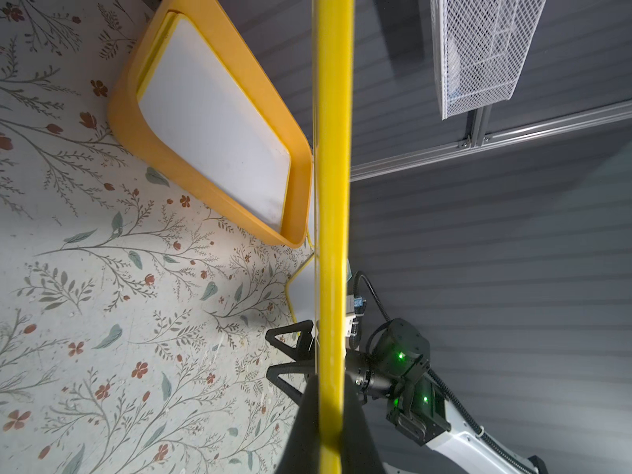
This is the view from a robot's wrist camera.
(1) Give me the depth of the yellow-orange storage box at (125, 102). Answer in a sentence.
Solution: It's roughly 26.0 cm from the lens.
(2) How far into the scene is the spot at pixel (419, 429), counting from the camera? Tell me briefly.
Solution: Estimated at 36.6 cm.
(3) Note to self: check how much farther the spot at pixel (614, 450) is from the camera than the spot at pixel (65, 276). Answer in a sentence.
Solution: The spot at pixel (614, 450) is 33.7 cm farther back.
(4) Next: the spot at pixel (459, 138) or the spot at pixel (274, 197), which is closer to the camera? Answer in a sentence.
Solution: It's the spot at pixel (274, 197).
